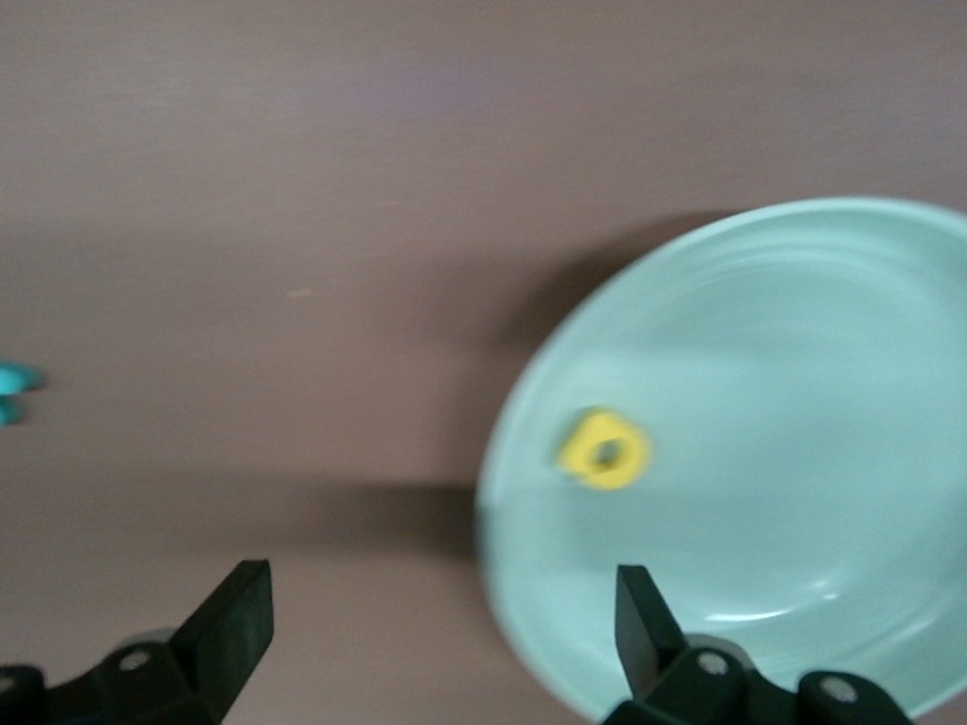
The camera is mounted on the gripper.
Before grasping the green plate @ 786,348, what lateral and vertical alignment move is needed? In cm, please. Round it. 11 right, then 6 up
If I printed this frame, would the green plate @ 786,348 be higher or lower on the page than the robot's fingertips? higher
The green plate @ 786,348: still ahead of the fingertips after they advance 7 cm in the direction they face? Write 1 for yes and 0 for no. 0
